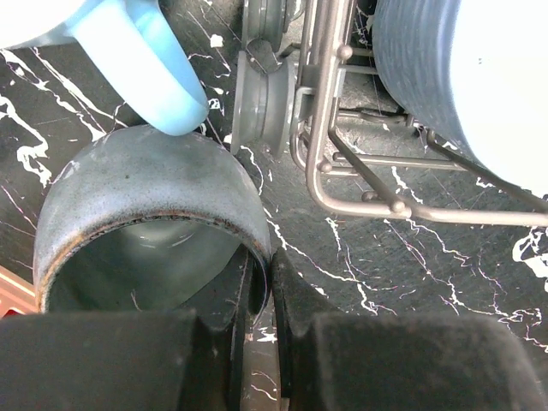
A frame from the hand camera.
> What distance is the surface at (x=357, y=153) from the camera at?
0.185 metres.
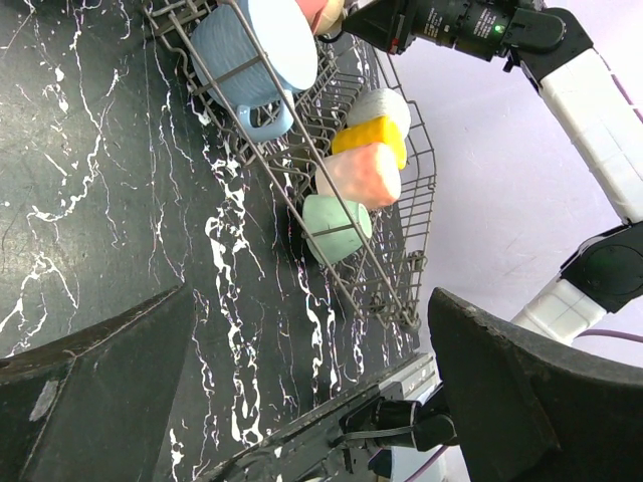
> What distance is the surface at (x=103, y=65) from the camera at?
0.300 metres.
